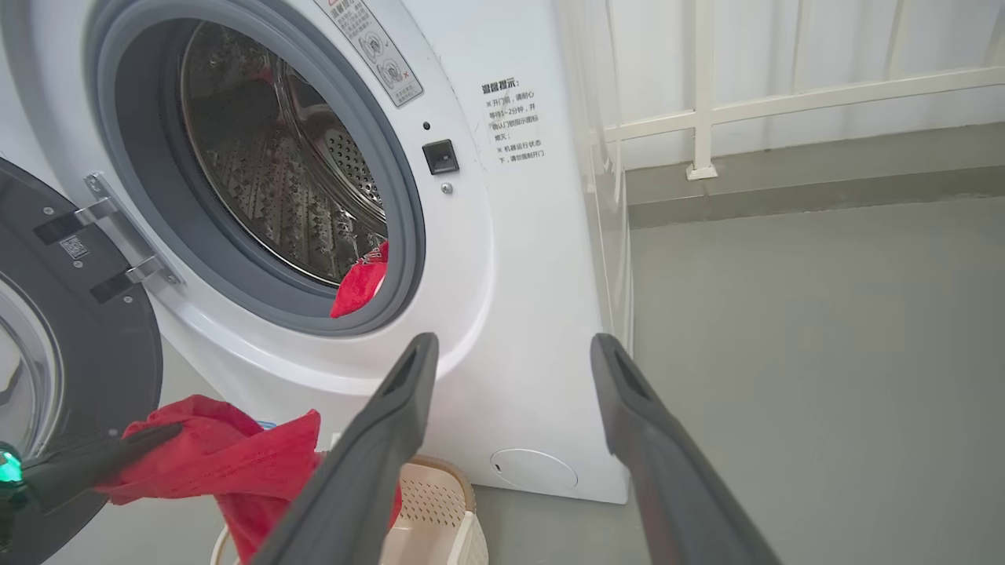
(1) Determine the physical width of the printed notice seen at (511, 107). Report lengths in inches.
Solution: 1.1 inches
(2) What is the true length of the printed notice seen at (511, 107), not its size in pixels? Report lengths in inches.
Solution: 1.8 inches
(3) The washing machine or the warning sticker seen at (361, 28): which one is farther away from the camera?
Solution: The washing machine
